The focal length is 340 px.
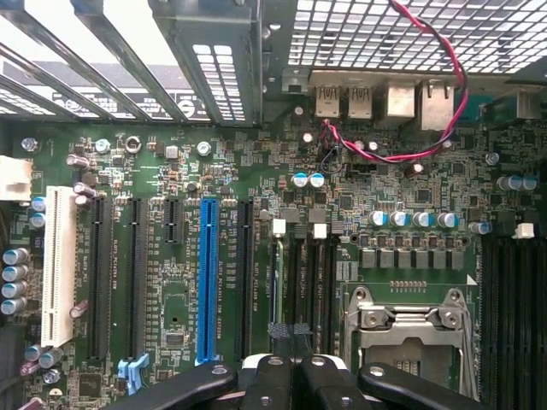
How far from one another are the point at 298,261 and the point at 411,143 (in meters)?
0.097

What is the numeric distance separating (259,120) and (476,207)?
0.455ft

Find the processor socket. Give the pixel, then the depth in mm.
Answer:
[402,329], 190 mm

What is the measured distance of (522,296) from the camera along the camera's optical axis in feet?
0.649

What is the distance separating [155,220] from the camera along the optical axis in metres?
0.195

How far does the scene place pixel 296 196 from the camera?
19.8 centimetres

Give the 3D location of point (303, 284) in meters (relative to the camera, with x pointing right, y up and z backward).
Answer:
(0.018, -0.043, -0.195)

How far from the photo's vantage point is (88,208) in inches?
7.50

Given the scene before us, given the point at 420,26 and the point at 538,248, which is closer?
the point at 420,26

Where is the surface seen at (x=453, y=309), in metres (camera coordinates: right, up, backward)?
(0.105, -0.059, -0.195)

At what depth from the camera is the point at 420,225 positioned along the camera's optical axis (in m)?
0.193

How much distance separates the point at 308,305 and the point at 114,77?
0.491 ft

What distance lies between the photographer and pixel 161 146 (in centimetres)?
19.6

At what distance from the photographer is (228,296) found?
0.640 ft

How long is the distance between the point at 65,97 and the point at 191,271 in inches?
4.30

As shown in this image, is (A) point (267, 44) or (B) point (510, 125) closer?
(A) point (267, 44)

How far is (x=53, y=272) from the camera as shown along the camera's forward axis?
181 mm

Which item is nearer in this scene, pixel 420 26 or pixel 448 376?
pixel 420 26
